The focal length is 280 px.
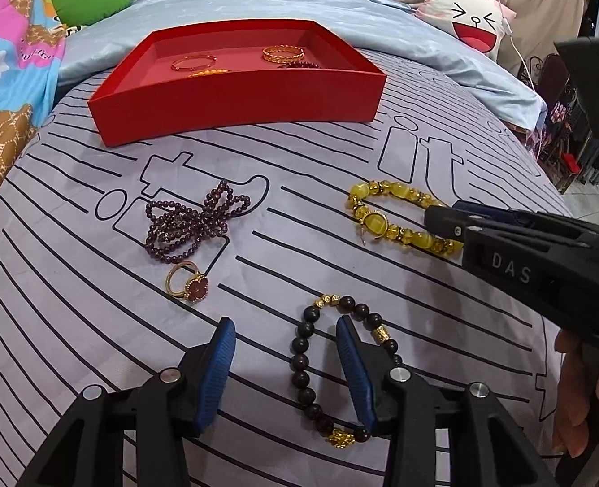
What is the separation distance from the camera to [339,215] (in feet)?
0.551

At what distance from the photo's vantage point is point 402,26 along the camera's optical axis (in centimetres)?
51.0

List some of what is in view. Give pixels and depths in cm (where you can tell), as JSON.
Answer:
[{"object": "red tray", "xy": [238, 93], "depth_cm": 18.1}, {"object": "light blue sheet", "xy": [284, 8]}, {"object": "bedspread", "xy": [328, 161], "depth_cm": 19.4}, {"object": "red clover", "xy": [190, 284], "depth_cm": 12.7}, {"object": "dark bead bracelet", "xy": [302, 346]}, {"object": "purple bead necklace", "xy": [193, 219]}]

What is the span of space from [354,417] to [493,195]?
8.55 inches

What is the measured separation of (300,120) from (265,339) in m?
0.176

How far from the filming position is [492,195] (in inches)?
7.99

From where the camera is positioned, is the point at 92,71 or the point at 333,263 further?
the point at 92,71

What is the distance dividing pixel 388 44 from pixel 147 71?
1.288 feet

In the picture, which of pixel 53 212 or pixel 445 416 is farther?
pixel 53 212

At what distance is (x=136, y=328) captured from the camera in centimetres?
11.7

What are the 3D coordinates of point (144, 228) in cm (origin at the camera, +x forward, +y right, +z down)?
(14.8, -9.4, -1.0)

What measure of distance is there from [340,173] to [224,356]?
141 mm

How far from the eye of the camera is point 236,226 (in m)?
0.156

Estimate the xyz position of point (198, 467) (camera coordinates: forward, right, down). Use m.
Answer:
(0.085, -0.043, 0.098)

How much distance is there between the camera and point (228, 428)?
0.098m

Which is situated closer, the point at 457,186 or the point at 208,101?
the point at 208,101

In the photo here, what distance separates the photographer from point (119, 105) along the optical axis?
156 mm

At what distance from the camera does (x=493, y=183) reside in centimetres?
21.3
